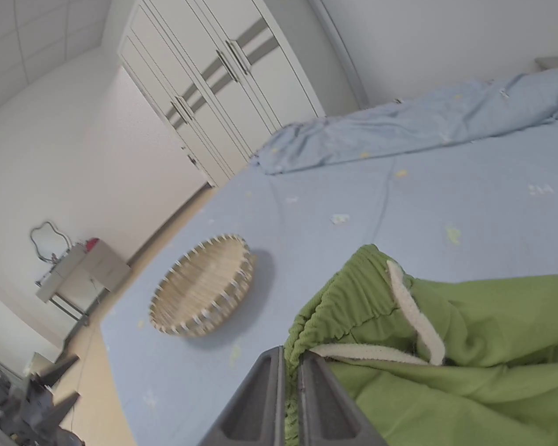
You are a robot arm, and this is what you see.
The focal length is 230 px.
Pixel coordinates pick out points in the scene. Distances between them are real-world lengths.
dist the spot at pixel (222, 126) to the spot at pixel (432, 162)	1591 millimetres
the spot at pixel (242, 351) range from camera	368 millimetres
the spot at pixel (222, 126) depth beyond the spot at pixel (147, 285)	906 millimetres
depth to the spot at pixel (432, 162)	471 millimetres
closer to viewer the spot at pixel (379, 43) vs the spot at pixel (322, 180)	the spot at pixel (322, 180)
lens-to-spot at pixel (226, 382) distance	332 millimetres
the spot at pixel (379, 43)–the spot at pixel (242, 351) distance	1684 millimetres
